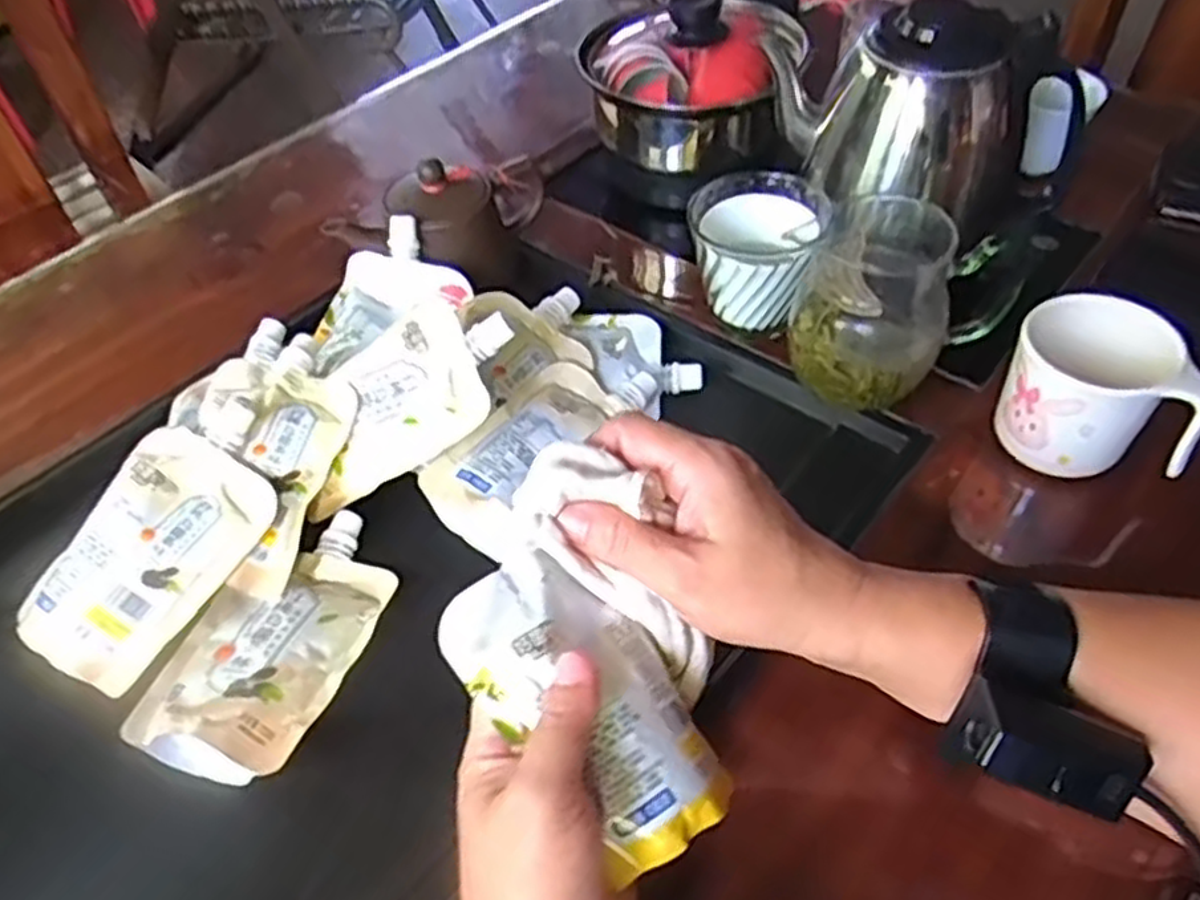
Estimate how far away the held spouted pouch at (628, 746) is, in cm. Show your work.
Edge pixels: (479, 579), (687, 849)
Actual span ≈ 13.5 cm
Span in the image = √((687 - 479)² + (849 - 579)²) = 341 px
Focal length ≈ 870 px
Distance = focal length · actual span / span in the image = 870 · 13.5 / 341 = 34.4 cm
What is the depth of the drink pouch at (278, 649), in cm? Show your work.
Edge pixels: (360, 517), (174, 769)
Actual span ≈ 15.6 cm
Span in the image = √((360 - 174)² + (769 - 517)²) = 313 px
Distance = focal length · actual span / span in the image = 870 · 15.6 / 313 = 43.4 cm
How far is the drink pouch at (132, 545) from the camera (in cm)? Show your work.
Edge pixels: (227, 452), (65, 674)
Actual span ≈ 13.7 cm
Span in the image = √((227 - 65)² + (674 - 452)²) = 275 px
Distance = focal length · actual span / span in the image = 870 · 13.7 / 275 = 43.3 cm
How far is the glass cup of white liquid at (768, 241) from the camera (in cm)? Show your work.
Edge pixels: (759, 170), (759, 332)
Actual span ≈ 10.0 cm
Span in the image = 332 - 170 = 162 px
Distance = focal length · actual span / span in the image = 870 · 10.0 / 162 = 53.7 cm
